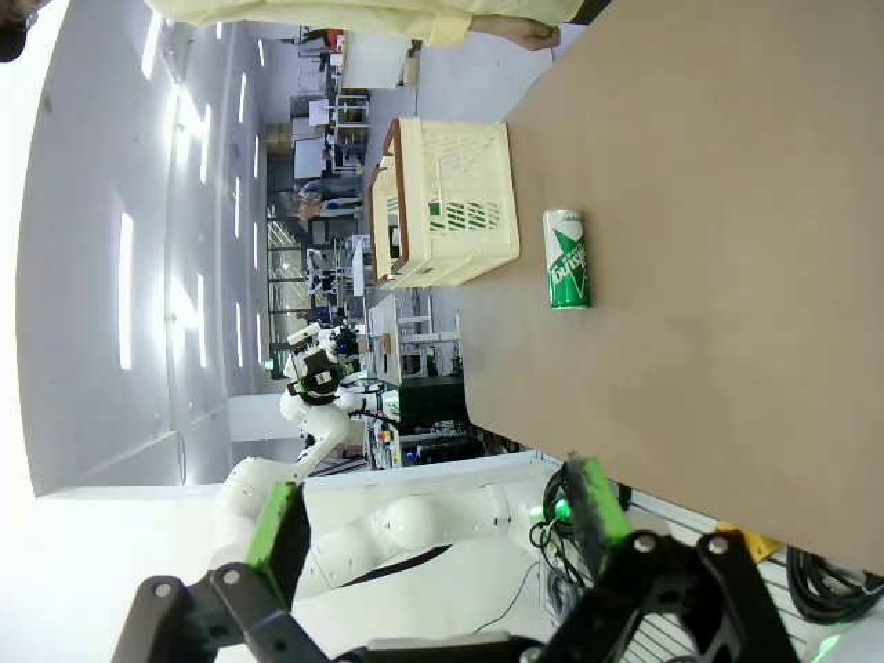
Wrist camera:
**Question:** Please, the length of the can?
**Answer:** approximately 12.7 cm

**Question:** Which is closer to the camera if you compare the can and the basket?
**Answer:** the can

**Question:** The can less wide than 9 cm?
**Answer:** yes

